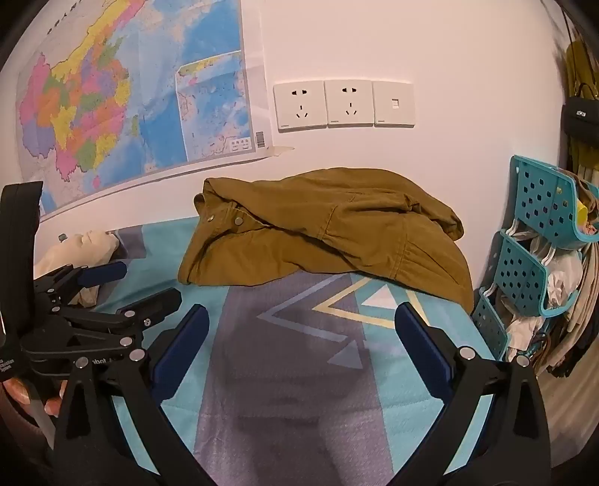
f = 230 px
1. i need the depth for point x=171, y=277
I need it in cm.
32.0
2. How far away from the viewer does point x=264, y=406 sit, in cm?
15.5
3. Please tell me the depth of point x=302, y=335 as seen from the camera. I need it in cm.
22.4
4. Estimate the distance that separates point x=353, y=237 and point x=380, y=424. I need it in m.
0.218
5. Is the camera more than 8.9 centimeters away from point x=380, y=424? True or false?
True
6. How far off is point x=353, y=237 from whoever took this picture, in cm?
28.7
